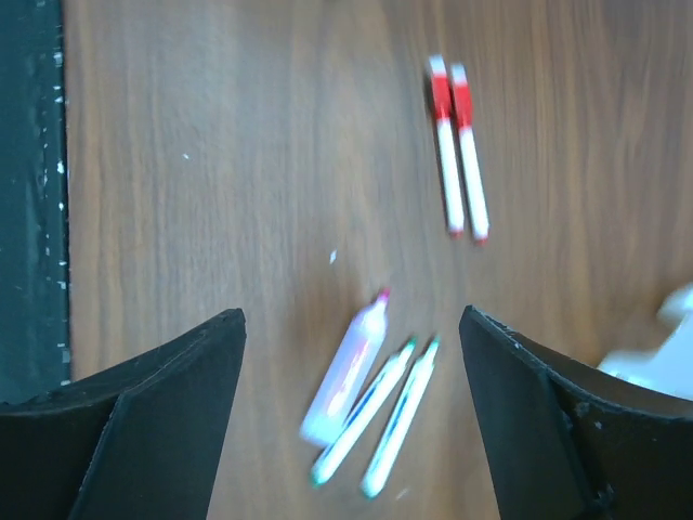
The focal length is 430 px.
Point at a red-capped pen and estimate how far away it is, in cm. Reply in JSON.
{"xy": [460, 87], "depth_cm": 27.3}
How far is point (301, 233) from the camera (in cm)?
27.3
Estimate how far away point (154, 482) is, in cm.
8.3
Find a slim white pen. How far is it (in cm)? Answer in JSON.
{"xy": [391, 374], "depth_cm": 27.1}
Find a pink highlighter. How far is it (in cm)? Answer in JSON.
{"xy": [323, 423], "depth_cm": 26.0}
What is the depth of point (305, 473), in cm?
27.3
